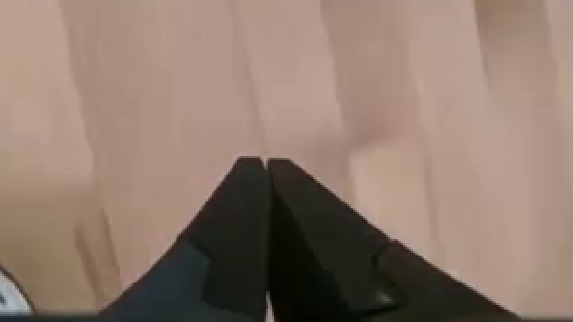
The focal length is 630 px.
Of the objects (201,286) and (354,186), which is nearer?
(201,286)

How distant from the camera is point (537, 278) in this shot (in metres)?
0.424

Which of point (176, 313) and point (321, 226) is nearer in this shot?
point (176, 313)

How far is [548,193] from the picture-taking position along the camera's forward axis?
0.422 m

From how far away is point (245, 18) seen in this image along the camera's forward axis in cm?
36.0

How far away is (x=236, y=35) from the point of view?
359 mm

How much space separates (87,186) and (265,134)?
4.17 inches

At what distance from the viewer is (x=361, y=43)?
0.380 metres

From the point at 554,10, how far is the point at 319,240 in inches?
15.45

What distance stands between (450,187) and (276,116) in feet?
0.392

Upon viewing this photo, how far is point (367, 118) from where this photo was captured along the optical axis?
385 mm

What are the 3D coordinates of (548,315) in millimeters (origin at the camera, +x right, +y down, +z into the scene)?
(164, 96, 427)

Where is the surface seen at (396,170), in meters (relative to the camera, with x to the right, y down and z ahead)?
(0.065, 0.005, 0.393)

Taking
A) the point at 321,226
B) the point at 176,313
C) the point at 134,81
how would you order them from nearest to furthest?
the point at 176,313, the point at 321,226, the point at 134,81

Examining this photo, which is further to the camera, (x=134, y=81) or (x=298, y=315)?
(x=134, y=81)

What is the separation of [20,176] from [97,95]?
0.061m

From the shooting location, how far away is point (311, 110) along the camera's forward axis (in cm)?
37.5

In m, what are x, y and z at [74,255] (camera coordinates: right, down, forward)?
(-0.118, 0.053, 0.343)

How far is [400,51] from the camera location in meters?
0.388

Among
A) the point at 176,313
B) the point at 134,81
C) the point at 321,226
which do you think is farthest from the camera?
the point at 134,81

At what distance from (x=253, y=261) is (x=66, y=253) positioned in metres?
0.300

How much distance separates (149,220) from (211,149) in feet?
0.176

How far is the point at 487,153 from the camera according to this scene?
409mm
